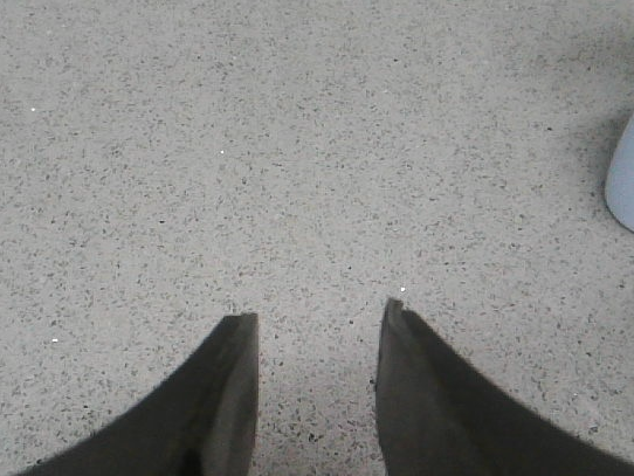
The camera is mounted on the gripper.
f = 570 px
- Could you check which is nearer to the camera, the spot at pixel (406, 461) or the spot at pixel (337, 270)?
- the spot at pixel (406, 461)
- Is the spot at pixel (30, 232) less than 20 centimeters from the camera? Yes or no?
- no
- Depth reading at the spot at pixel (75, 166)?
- about 36.4 centimeters
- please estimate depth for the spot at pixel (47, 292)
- about 32.3 centimeters
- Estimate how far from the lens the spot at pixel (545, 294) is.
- about 31.9 centimeters
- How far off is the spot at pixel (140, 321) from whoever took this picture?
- about 31.5 centimeters
